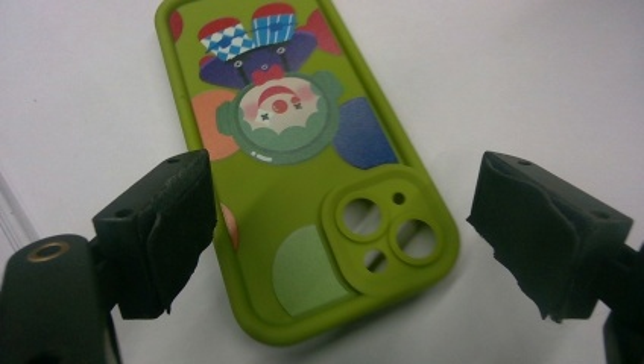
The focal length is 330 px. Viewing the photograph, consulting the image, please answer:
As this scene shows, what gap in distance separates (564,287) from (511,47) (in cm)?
12.2

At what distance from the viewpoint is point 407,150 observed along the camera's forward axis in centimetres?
11.8

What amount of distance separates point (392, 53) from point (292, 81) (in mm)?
51

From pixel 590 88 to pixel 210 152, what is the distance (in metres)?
0.160

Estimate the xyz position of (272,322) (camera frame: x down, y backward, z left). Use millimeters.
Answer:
(43, -100, 15)

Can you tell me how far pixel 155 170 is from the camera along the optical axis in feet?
0.273

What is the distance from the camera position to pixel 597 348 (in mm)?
105

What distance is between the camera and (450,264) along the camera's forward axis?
105 millimetres

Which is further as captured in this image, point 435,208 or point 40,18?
point 40,18

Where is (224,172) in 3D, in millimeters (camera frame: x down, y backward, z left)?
(-4, -118, 35)

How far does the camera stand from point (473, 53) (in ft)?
0.487

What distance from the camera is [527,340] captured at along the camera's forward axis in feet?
0.346

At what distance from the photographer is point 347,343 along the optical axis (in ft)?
0.348

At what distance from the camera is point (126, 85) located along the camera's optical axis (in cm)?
14.5

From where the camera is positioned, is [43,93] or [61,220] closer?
[61,220]

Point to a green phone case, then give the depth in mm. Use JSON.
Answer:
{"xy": [304, 182], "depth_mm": 116}

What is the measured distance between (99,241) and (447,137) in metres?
0.121

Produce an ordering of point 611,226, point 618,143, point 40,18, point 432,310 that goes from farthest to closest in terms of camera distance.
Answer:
point 40,18
point 618,143
point 432,310
point 611,226
